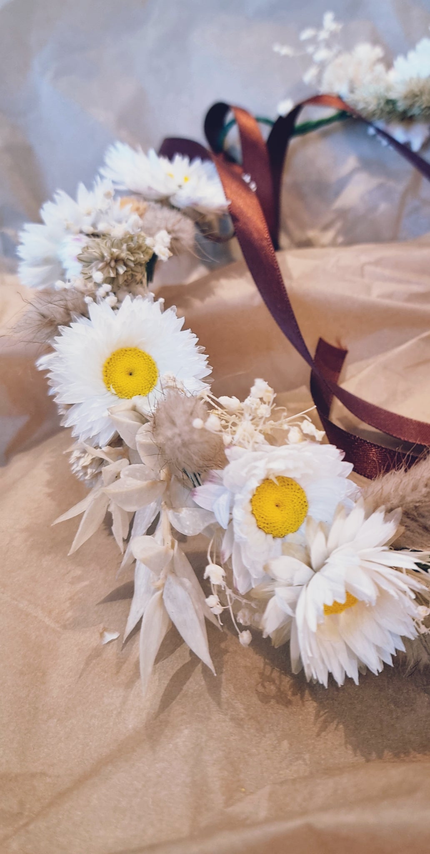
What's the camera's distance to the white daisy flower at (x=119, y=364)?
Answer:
approximately 188 mm
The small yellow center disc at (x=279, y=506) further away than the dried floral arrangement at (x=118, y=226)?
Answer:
no
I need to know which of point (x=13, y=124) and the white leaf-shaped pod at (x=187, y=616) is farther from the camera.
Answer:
point (x=13, y=124)
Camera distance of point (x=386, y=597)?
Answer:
approximately 158 mm
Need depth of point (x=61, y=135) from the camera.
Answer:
approximately 285 mm
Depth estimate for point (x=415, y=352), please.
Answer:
approximately 251 mm
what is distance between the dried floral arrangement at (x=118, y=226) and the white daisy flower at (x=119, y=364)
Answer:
approximately 54 mm
